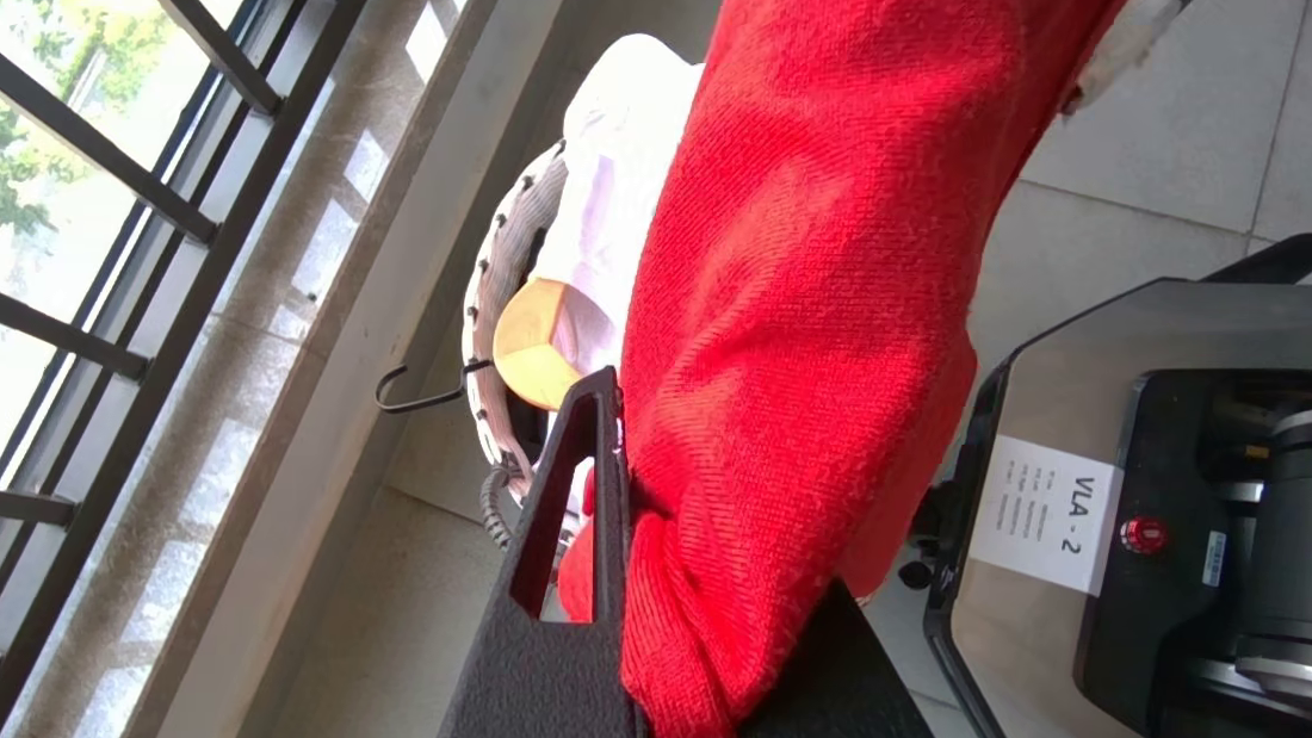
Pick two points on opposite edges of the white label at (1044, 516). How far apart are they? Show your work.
True span ≈ 10.6 cm
Opposite edges: (1030, 576), (1061, 451)
Span in pixels = √((1061 − 1030)² + (576 − 451)²) = 129 px
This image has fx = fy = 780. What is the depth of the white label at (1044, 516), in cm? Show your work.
Depth = focal length × true span / span in pixels = 780 × 10.6 / 129 = 64.1 cm
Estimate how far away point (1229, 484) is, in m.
0.62
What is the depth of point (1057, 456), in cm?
63.3
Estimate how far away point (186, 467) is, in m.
0.71
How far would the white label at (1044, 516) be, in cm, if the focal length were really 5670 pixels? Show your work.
Depth = focal length × true span / span in pixels = 5670 × 10.6 / 129 = 465.9 cm
